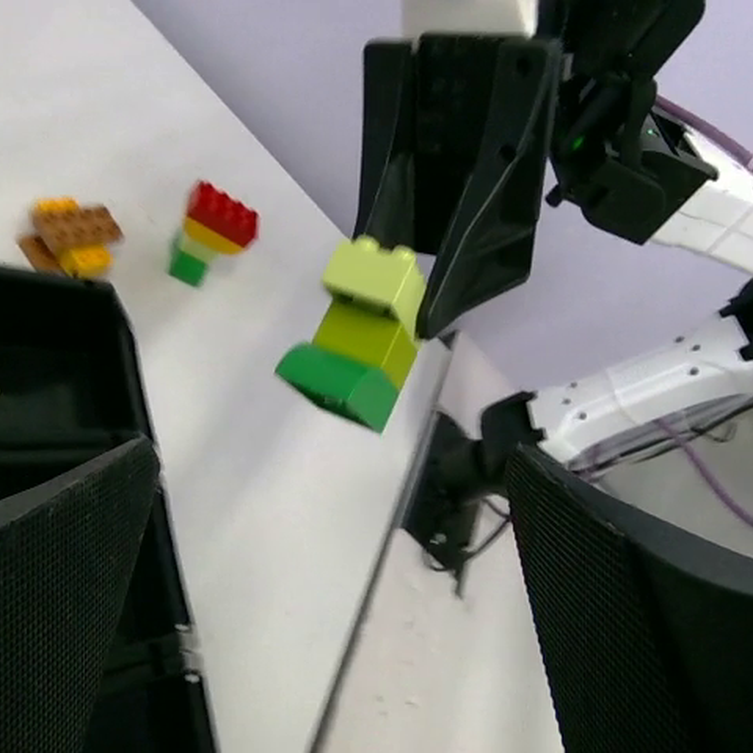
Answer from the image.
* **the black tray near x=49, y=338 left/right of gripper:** left
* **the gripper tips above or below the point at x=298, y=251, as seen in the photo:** below
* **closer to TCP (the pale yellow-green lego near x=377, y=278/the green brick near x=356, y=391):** the green brick
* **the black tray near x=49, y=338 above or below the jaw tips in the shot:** above
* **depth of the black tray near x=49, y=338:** 43.6 cm
